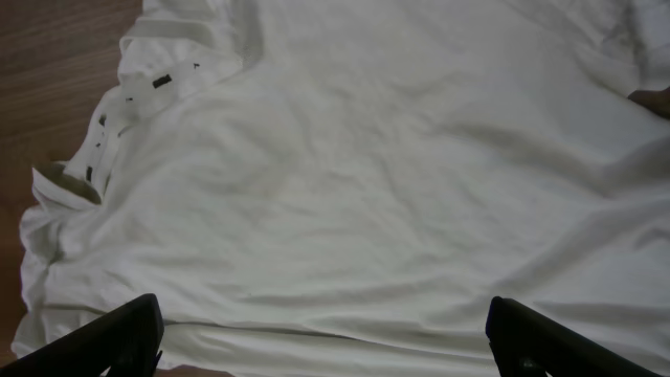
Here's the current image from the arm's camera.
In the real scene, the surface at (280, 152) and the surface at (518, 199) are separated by 16.5 cm, point to point.
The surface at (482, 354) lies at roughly 27.7 cm from the camera.
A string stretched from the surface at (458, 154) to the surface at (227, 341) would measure 26.5 cm.
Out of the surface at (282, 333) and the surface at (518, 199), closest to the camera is the surface at (518, 199).
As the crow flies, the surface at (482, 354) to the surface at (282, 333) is 17.2 cm.
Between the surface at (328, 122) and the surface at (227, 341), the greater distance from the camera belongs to the surface at (227, 341).
